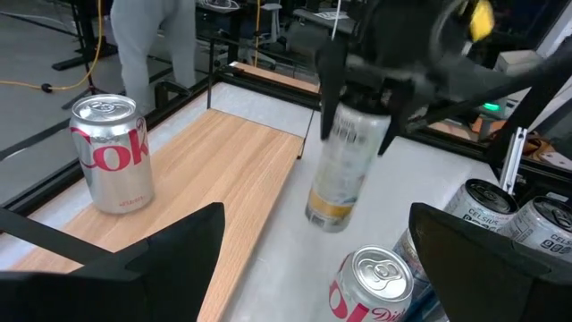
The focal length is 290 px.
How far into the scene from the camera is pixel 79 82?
2269 mm

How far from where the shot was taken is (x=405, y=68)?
9.46 inches

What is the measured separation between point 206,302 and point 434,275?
23.2 cm

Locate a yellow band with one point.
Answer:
(331,207)

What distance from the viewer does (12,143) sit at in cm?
162.0

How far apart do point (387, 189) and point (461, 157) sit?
0.959 feet

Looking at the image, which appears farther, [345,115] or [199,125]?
[199,125]

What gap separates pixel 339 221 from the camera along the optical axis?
0.341 meters

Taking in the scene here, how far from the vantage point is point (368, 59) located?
0.244 m

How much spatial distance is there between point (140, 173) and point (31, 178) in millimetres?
1610

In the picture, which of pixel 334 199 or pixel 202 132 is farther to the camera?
pixel 202 132

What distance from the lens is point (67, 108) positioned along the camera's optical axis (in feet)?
6.494

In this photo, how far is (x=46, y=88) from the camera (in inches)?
82.43

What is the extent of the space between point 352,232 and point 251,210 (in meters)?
0.165

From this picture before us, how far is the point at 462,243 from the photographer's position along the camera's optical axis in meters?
0.078

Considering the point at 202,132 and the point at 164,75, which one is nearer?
the point at 202,132

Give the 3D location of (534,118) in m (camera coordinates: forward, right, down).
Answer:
(0.628, 0.539, -0.100)

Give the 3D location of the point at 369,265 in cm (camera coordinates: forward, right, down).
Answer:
(25.3, 7.1, 8.9)
